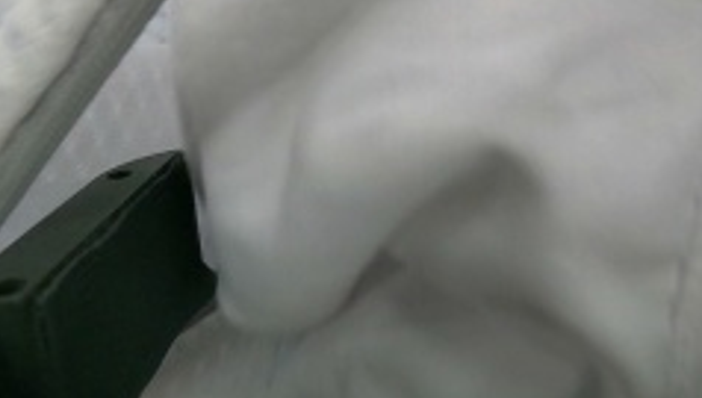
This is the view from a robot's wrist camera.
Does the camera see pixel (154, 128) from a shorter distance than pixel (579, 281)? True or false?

False.

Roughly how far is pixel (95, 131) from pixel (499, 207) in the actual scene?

roughly 10.0 centimeters

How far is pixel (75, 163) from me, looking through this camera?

Depth: 13.1 centimeters.

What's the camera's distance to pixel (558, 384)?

I'd estimate 6.9 centimeters.

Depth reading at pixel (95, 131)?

13.8 centimeters.

